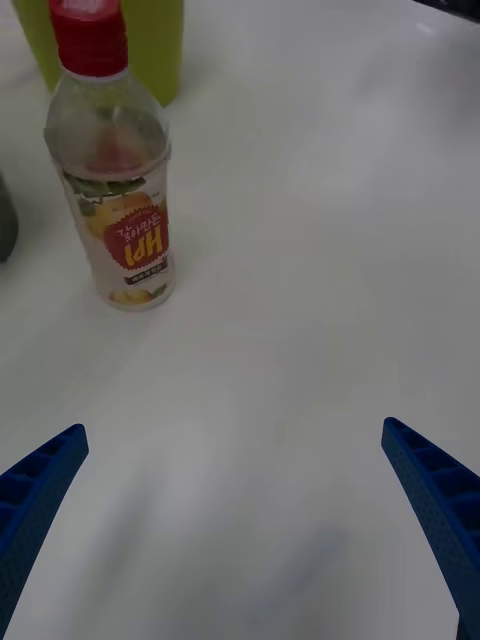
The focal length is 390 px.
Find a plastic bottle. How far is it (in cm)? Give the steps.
Location: (110, 150)
Edge pixels: (57, 168), (166, 130)
Size in pixels = √((166 − 57)² + (168 − 130)²) = 115 px
True size ≈ 6.2 cm
Depth = focal length × true size / size in pixels = 390 × 6.2 / 115 = 21.0 cm
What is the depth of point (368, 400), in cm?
31.3
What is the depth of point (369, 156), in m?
0.446
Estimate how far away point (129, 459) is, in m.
0.278
